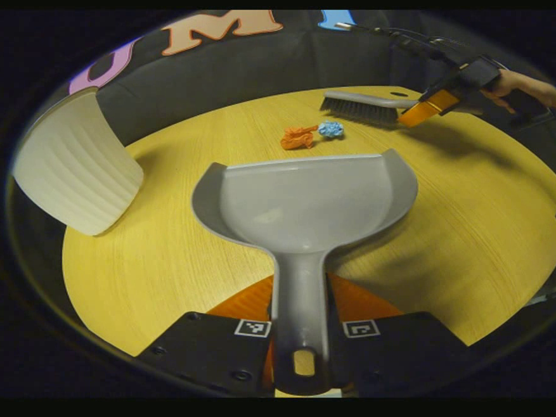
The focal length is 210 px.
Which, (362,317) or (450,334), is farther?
(362,317)

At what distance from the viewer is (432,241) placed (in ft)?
0.463

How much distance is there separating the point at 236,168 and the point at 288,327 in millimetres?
207

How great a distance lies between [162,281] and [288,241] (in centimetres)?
13.8

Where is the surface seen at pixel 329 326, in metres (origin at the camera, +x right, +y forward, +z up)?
(0.022, 0.078, -0.063)

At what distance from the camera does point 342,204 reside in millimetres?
187

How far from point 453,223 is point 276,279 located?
181 mm

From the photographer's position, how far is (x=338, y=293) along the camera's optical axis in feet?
0.340

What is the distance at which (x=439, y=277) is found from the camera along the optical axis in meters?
0.118

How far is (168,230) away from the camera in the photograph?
0.705 feet

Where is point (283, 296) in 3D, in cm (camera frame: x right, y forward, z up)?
(0.2, 10.8, -5.8)

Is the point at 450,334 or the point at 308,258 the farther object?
the point at 308,258

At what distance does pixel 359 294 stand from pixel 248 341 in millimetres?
70

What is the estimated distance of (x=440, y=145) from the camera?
9.17 inches

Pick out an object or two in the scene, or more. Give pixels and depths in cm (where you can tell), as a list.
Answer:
- blue paper wad [331, 128]: 26.3 cm
- grey broom [362, 106]
- wooden desktop [473, 229]
- grey dustpan [308, 198]: 20.0 cm
- white ribbed garbage bin [73, 163]
- orange paper wad [297, 137]

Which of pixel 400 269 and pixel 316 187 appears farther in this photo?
pixel 316 187

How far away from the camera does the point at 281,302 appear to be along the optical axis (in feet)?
0.340

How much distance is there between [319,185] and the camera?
20.8cm
